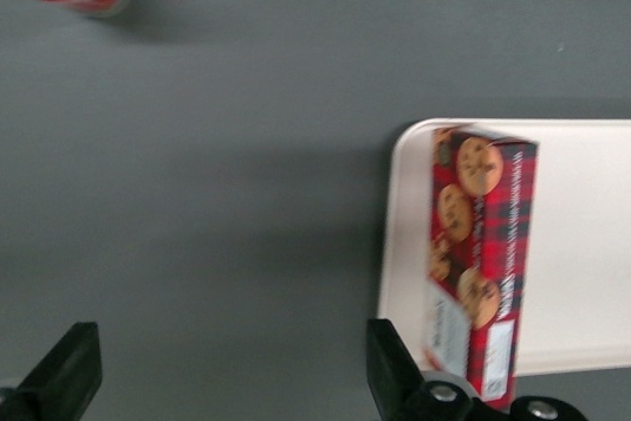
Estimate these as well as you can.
How far does the TCP still need to travel forward to reach the level of the pale tray at (592, 240) in meters? No need to be exact.

Roughly 0.28 meters

What left-right shift would put the TCP in line with the pale tray at (592, 240) in meters? No need to be exact.

0.34 meters right

